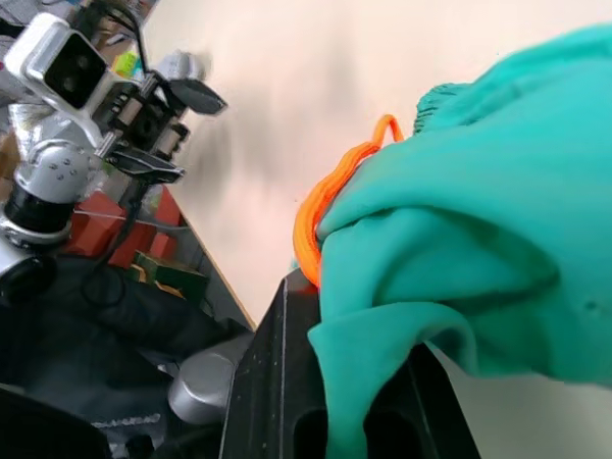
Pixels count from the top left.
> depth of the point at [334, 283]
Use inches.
2.6 in from the camera.
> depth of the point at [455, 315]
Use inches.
2.5 in from the camera.
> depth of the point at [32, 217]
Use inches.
14.3 in from the camera.
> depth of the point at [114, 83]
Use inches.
11.8 in from the camera.
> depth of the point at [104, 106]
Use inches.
11.5 in from the camera.
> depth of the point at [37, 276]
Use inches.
14.9 in from the camera.
